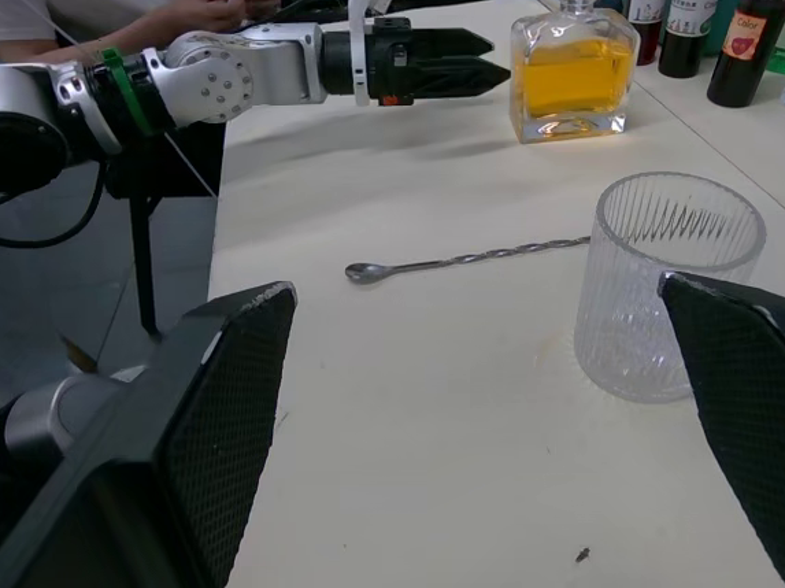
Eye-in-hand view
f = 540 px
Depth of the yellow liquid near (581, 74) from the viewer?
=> Roughly 41.4 centimetres
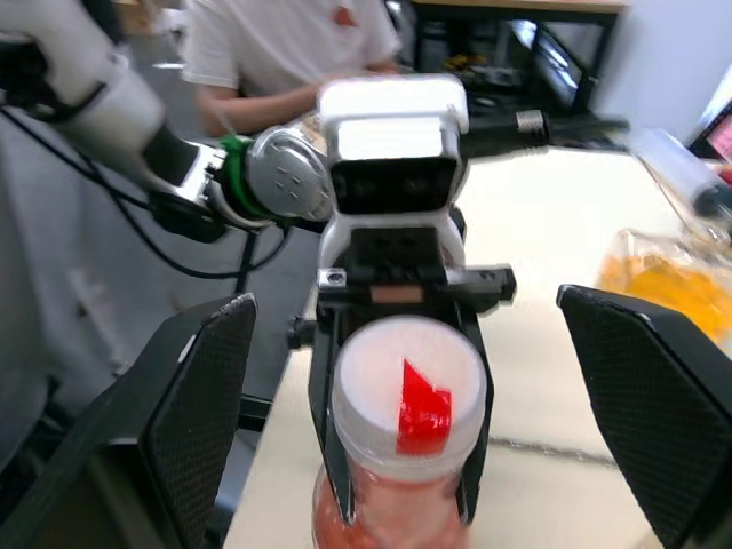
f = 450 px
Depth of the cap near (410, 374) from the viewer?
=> Roughly 10.1 centimetres
